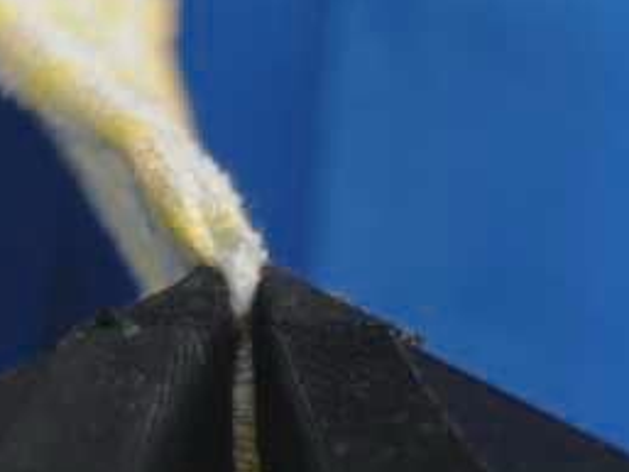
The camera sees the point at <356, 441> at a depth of 9.4 cm.
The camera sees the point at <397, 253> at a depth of 32.5 cm.
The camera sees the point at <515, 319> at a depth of 32.6 cm.
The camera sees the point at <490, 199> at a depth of 33.5 cm.
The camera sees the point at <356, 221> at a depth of 32.6 cm.
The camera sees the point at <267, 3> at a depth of 34.3 cm.
